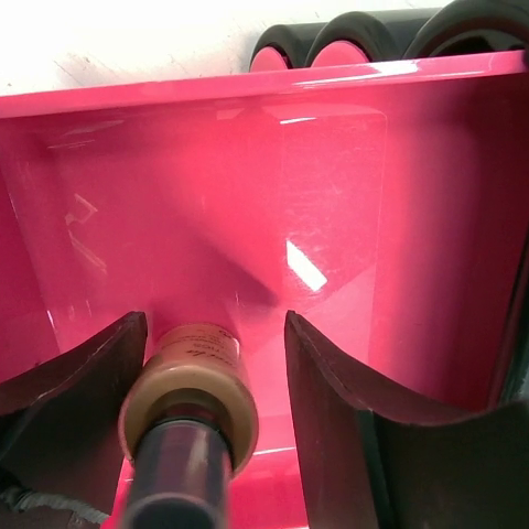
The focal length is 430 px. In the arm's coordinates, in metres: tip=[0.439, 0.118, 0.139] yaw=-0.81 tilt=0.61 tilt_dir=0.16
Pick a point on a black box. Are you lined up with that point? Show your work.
Black box: at (354, 27)
Going straight down, the gripper lands at: (214, 319)
Offset right in the picture ≈ 0.055 m
Offset up in the picture ≈ 0.094 m
Picture right, in the arm's axes = (cos(yaw), sin(yaw)) = (cos(-0.81), sin(-0.81)) = (0.689, -0.724)
Picture up, in the arm's axes = (-sin(yaw), cos(yaw)) = (0.724, 0.689)
Move = offset right × picture right + offset up × picture up = 0.055 × (0.689, -0.724) + 0.094 × (0.724, 0.689) = (0.106, 0.025) m
Goal = tip + move = (0.439, 0.118) + (0.106, 0.025) = (0.545, 0.143) m
Distance to move = √(0.106² + 0.025²) = 0.109 m
Lined up (within 0.02 m)? 0.109 ≥ 0.02, so no
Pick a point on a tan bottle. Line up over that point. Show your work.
Tan bottle: at (194, 376)
Going straight down, the gripper lands at: (214, 319)
Offset right in the picture ≈ -0.019 m
Offset up in the picture ≈ 0.007 m, ignoring height (the point only appears below the landing spot because of the viewpoint)
Picture right, in the arm's axes = (cos(yaw), sin(yaw)) = (cos(-0.81), sin(-0.81)) = (0.689, -0.724)
Picture up, in the arm's axes = (-sin(yaw), cos(yaw)) = (0.724, 0.689)
Move = offset right × picture right + offset up × picture up = -0.019 × (0.689, -0.724) + 0.007 × (0.724, 0.689) = (-0.008, 0.019) m
Goal = tip + move = (0.439, 0.118) + (-0.008, 0.019) = (0.431, 0.137) m
Distance to move = √((-0.008)² + 0.019²) = 0.021 m
Lined up to begin with (within 0.02 m)? 0.021 ≥ 0.02, so no
